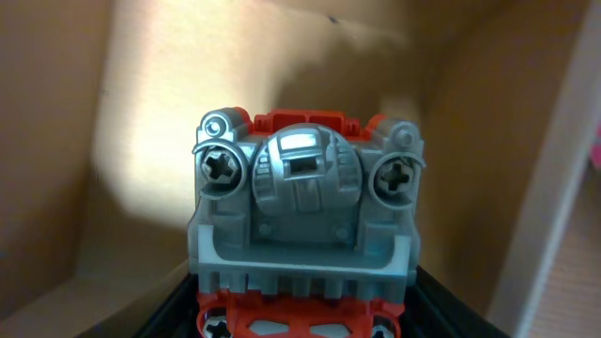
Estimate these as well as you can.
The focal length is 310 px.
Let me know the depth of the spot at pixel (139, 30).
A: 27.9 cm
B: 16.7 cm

B

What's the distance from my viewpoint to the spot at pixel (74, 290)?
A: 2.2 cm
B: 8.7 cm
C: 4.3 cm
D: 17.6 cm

D

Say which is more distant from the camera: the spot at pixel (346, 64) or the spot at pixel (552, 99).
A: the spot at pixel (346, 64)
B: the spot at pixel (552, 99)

A

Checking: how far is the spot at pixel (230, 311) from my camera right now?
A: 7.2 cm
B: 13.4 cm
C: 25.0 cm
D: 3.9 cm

A

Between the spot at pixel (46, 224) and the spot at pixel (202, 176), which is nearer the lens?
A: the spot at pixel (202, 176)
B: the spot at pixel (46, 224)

A

